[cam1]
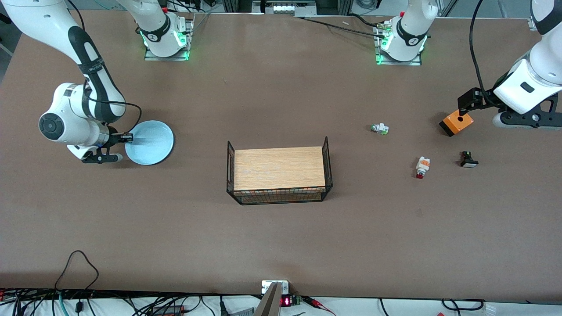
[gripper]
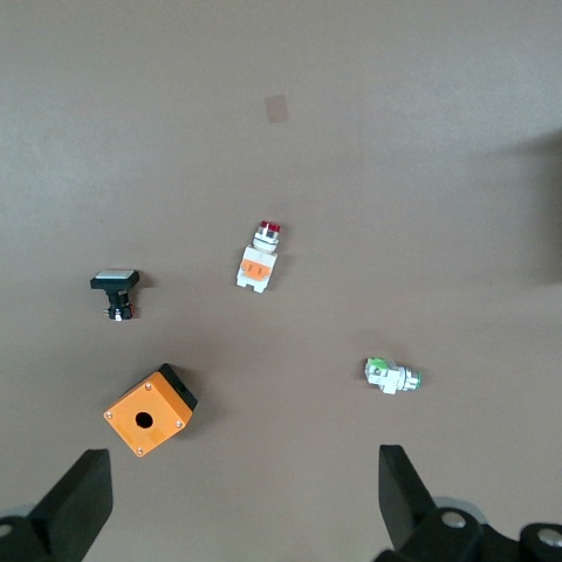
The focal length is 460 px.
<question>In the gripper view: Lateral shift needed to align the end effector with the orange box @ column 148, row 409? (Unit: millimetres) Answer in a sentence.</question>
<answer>The side offset from the fingertips to the orange box @ column 148, row 409 works out to 143 mm left.</answer>
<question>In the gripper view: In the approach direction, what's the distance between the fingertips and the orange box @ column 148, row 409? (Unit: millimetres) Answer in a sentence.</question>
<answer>The fingertips would come level with the orange box @ column 148, row 409 after a forward move of 365 mm.</answer>
